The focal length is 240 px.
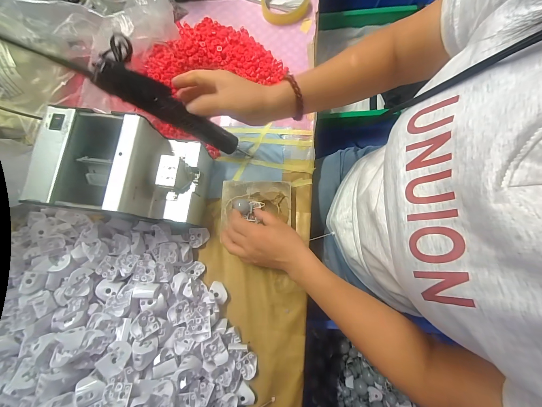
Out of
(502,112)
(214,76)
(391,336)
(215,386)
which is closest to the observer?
(502,112)

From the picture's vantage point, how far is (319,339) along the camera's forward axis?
69.2 centimetres

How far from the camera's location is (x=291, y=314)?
0.381 m

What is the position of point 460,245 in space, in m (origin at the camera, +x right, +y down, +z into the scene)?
(0.134, 0.030, 0.168)

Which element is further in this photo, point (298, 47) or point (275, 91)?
point (298, 47)

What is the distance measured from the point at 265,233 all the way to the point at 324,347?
21.53 inches

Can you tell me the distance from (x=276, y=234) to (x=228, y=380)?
22.7 centimetres

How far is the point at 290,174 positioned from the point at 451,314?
301mm

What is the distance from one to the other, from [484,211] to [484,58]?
0.354 feet

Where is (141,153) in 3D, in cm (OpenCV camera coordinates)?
(-16.7, -6.4, 30.6)

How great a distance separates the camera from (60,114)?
0.992 feet

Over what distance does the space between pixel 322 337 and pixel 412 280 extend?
0.593 m

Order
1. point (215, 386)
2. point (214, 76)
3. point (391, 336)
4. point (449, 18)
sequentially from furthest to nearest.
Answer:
point (215, 386) → point (214, 76) → point (391, 336) → point (449, 18)

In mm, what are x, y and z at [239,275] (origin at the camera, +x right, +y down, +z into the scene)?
(-52, 120, 396)

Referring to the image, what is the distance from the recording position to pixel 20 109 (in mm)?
408

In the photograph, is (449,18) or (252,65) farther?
(252,65)

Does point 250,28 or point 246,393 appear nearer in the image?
point 246,393

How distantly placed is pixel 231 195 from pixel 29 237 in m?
0.363

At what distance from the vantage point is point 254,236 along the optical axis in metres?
0.317

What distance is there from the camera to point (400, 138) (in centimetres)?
22.1

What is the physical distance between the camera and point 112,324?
1.070ft

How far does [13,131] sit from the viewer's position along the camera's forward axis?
413 mm

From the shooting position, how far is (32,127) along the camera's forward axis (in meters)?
0.385
